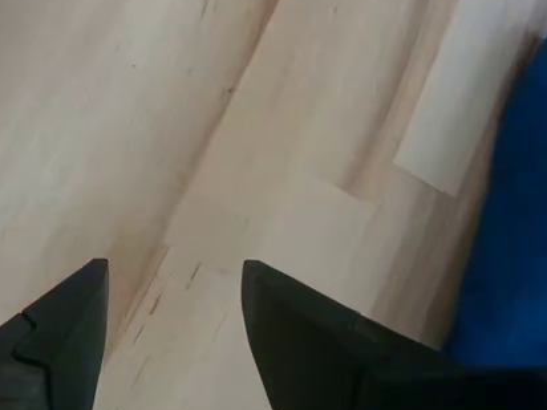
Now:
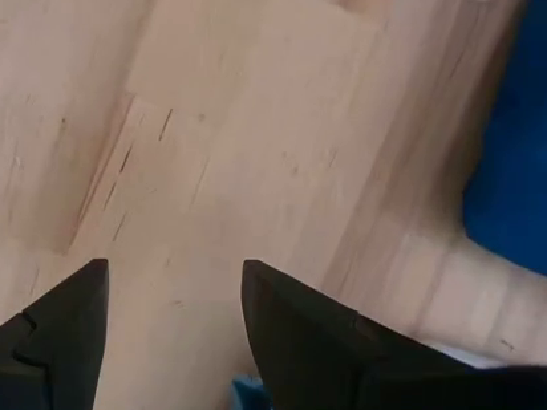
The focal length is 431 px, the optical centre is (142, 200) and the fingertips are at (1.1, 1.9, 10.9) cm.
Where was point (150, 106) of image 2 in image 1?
[182, 258]
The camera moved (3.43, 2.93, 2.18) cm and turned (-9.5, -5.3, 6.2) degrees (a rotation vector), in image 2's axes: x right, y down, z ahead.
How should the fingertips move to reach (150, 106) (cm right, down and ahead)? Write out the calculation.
In image 1: (182, 258)
Lens distortion: small
With the camera's turn undone = (182, 258) rotated by (9.5, 5.3, -6.2) degrees = (224, 180)
Disparity in x = 224 − 150 = 74 px
Pixels from centre = 224 − 142 = 82 px
Depth = (focal length × move right − pixels from centre × move ahead) ÷ disparity = (431 × 3.43 − 82 × 2.18) ÷ 74 = (1478.33 − 178.76) ÷ 74 = 1299.57 ÷ 74 = 17.6 cm
Right of the camera = (x − centre x) × depth ÷ focal length = (150 − 142) × 17.6 ÷ 431 = 0.3 cm
Down from the camera = (y − centre y) × depth ÷ focal length = (106 − 200) × 17.6 ÷ 431 = -3.8 cm
Offset = (right, down, depth) − fingertips = (0.3, -3.8, 17.6) − (1.1, 1.9, 10.9) = (-0.8, -5.7, 6.7) cm
Between the fingers? no
